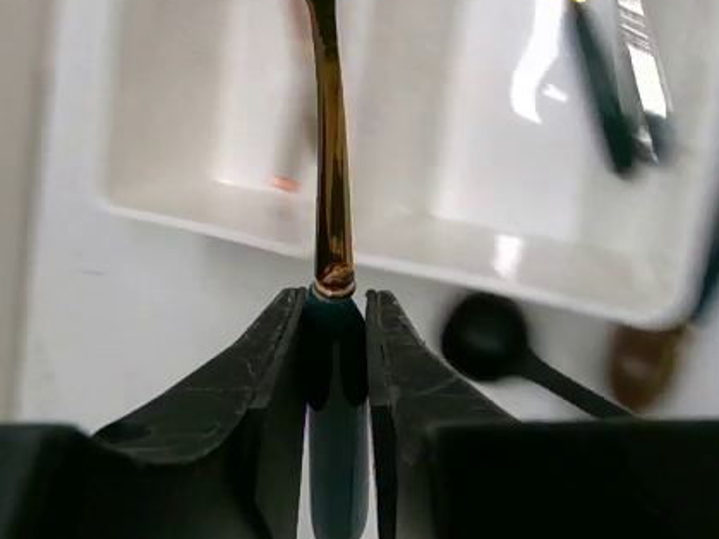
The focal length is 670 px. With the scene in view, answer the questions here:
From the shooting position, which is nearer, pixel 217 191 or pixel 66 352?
pixel 217 191

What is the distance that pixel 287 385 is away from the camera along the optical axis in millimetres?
101

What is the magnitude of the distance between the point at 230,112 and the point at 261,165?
0.037 meters

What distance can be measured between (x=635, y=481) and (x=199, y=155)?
377 millimetres

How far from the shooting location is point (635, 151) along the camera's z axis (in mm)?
315

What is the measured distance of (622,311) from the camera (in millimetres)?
246

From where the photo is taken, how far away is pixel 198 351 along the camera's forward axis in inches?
17.98

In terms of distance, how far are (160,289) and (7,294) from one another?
0.120 metres

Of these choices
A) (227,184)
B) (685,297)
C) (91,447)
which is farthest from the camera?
(227,184)

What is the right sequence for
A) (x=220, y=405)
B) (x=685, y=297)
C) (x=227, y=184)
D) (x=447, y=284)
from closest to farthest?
(x=220, y=405)
(x=685, y=297)
(x=447, y=284)
(x=227, y=184)

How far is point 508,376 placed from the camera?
0.347 metres

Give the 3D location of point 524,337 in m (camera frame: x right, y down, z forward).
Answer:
(0.083, 0.034, 0.340)

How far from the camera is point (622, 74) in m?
0.314

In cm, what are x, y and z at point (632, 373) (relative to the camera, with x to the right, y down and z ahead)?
(13.3, 5.0, 32.9)

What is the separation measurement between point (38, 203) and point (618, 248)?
399mm

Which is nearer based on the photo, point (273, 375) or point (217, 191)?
point (273, 375)

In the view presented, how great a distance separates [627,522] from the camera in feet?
0.102

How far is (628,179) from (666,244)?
3.7 cm

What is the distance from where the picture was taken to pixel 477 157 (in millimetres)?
350

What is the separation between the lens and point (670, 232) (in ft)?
1.006

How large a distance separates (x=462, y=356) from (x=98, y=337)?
0.285 metres

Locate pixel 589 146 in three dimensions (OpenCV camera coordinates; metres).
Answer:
(0.113, -0.060, 0.325)

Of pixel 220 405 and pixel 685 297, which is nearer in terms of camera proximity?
pixel 220 405
